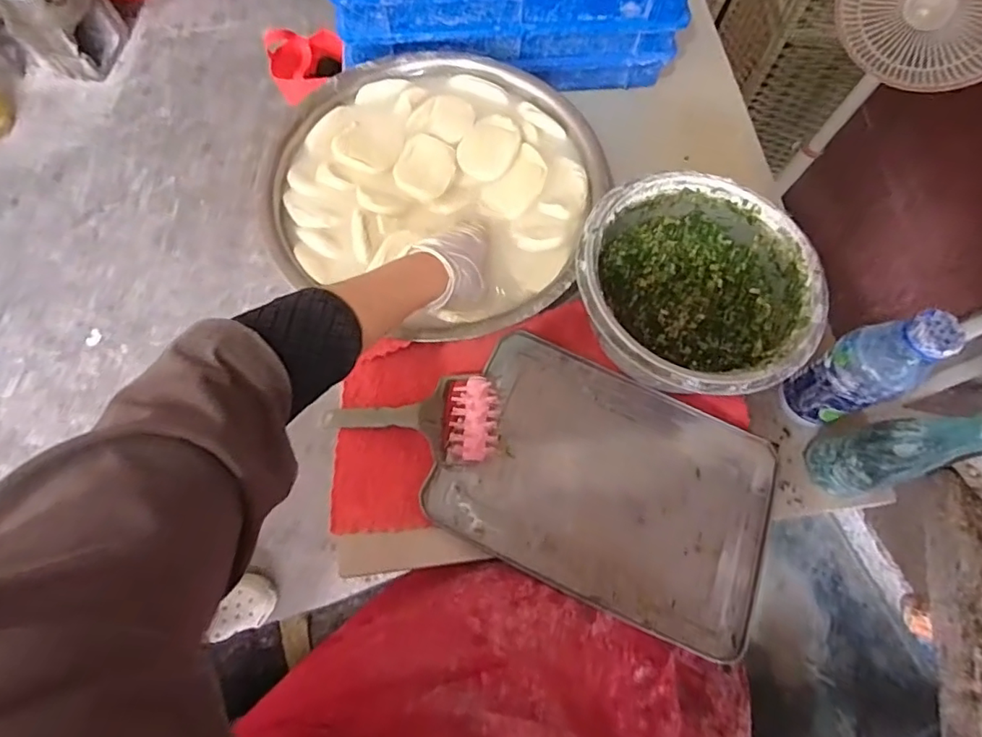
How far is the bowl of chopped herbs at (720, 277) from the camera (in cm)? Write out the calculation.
Edges: (576, 284), (827, 284)
Actual span: about 28.1 cm
Span in pixels = 827 - 576 = 251 px
Focal length: about 530 px
Distance = focal length * actual span / span in pixels = 530 * 28.1 / 251 = 59.3 cm
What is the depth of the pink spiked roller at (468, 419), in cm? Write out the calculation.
Edges: (471, 375), (471, 464)
Actual span: about 9.5 cm
Span in pixels = 464 - 375 = 89 px
Distance = focal length * actual span / span in pixels = 530 * 9.5 / 89 = 56.6 cm
